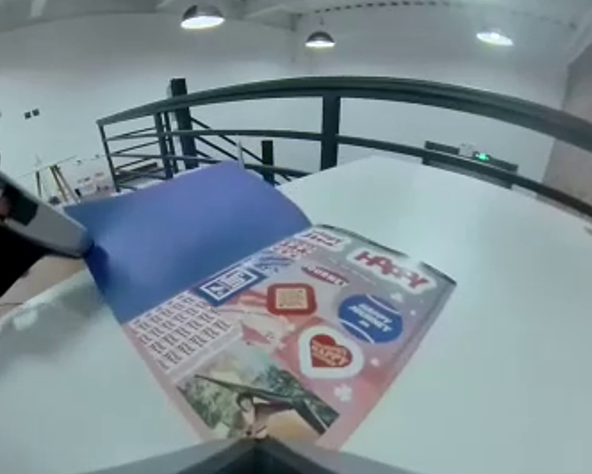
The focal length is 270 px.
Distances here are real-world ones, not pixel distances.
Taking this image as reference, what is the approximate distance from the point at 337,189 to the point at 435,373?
321mm

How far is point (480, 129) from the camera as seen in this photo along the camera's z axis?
15.860 ft

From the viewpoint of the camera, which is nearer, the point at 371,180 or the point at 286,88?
the point at 371,180

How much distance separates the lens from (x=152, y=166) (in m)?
4.245

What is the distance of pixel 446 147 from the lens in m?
5.424

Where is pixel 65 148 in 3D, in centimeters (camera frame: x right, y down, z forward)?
(-323.7, -148.0, 315.1)

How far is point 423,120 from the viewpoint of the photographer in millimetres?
5356

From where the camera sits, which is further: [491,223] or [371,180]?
[371,180]

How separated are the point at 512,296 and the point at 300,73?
728.1 cm

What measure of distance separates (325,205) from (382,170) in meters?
0.259

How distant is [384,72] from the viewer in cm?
539.8

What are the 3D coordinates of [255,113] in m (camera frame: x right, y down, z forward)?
(-0.797, -2.665, 5.708)

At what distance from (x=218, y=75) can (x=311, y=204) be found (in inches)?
219.41

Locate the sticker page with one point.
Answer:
[296,318]

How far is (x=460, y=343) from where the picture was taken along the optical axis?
0.515 ft

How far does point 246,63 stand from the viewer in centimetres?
521.7

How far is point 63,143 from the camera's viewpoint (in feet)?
10.224

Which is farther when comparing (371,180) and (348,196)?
(371,180)
